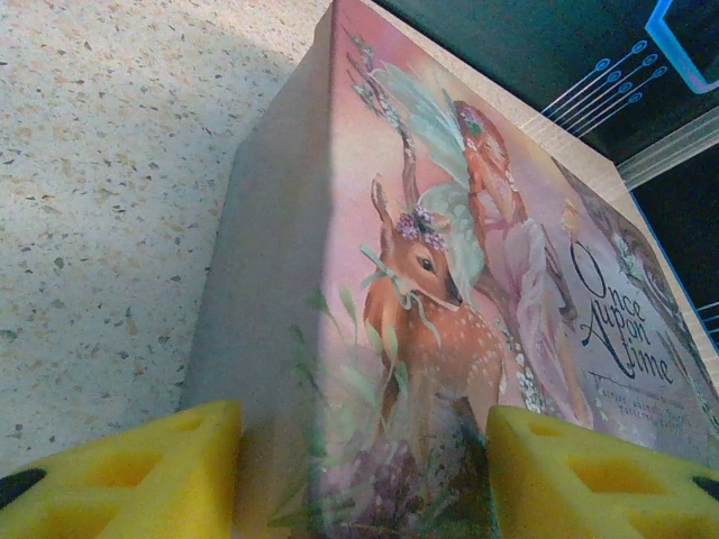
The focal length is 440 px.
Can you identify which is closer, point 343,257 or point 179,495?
point 179,495

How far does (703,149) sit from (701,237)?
141 millimetres

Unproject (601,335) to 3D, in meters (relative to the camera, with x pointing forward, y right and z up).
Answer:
(0.163, 0.091, -0.025)

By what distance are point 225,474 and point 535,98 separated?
0.622 metres

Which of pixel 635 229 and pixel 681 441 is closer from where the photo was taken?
pixel 681 441

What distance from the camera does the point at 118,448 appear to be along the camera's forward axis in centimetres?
7.1

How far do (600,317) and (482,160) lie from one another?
77 millimetres

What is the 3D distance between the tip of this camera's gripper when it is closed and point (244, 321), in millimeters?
45

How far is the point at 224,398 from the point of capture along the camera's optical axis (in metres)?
0.110

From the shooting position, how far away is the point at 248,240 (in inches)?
5.47

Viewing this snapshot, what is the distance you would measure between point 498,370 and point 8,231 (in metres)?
0.149

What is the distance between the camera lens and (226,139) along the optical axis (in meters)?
0.206

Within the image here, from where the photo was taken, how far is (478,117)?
180 millimetres

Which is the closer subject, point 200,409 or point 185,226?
point 200,409

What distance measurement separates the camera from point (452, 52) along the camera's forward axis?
0.486 metres

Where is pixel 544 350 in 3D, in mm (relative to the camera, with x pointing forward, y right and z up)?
(132, 56, -25)

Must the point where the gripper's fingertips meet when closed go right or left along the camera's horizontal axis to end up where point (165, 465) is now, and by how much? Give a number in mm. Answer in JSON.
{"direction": "left", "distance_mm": 31}

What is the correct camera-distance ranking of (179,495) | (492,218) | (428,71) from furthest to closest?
(428,71), (492,218), (179,495)

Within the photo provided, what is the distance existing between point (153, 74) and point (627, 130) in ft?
2.372

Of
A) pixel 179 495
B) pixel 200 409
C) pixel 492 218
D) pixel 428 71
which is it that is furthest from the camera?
pixel 428 71

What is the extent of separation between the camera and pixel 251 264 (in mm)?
129

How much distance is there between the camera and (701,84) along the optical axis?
620 mm

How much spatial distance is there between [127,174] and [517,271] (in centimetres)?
14.7

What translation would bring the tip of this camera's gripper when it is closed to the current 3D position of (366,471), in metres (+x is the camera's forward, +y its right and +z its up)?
(-0.018, 0.000, -0.001)

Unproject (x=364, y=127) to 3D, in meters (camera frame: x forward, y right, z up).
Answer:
(0.122, 0.001, 0.039)

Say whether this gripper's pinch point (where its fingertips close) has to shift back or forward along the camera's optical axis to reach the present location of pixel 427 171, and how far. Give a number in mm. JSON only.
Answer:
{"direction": "forward", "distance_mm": 40}

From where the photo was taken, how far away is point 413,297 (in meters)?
0.103
